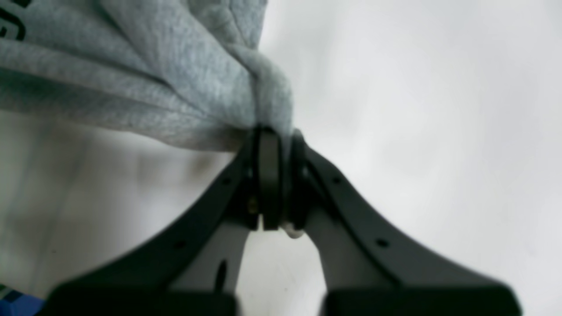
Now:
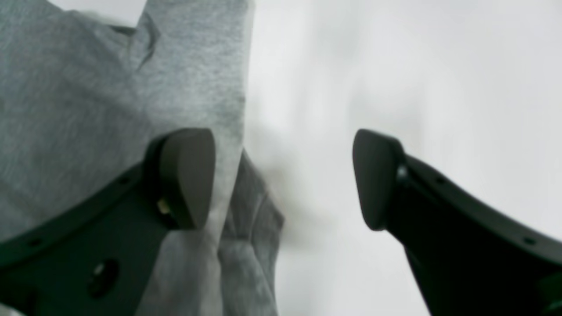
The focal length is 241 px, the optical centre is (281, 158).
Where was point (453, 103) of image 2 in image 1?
out of view
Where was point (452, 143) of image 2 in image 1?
out of view
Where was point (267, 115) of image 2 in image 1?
out of view
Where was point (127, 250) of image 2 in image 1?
on the gripper
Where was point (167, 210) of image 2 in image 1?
on the gripper
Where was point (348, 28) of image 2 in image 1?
out of view
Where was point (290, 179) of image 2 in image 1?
out of view
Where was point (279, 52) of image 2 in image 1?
out of view
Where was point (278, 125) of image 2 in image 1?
out of view
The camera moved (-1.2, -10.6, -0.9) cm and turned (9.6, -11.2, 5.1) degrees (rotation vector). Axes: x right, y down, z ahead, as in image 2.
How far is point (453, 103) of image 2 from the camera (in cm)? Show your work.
Match in image 1: out of view, so can't triangulate
Depth ≈ 18.5 cm
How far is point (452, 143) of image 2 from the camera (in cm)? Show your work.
Match in image 1: out of view, so can't triangulate
Depth ≈ 18.2 cm
